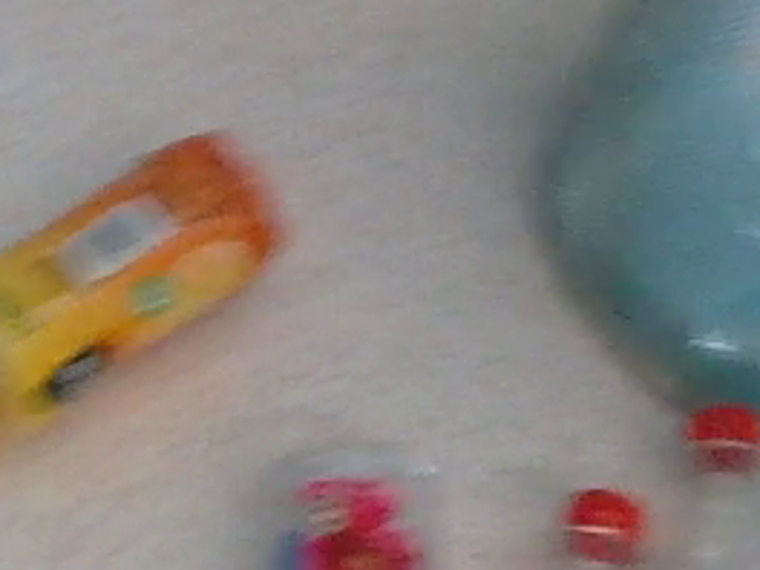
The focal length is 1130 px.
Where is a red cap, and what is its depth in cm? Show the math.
Position in the image: (603, 522)
Opposite edges: (565, 526), (646, 526)
Span in the image = 646 - 565 = 81 px
Physical span ≈ 2.9 cm
Depth = focal length * physical span / span in the image = 1130 * 2.9 / 81 = 40.5 cm
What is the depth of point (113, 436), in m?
0.419
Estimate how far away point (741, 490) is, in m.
0.431
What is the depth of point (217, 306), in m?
0.459
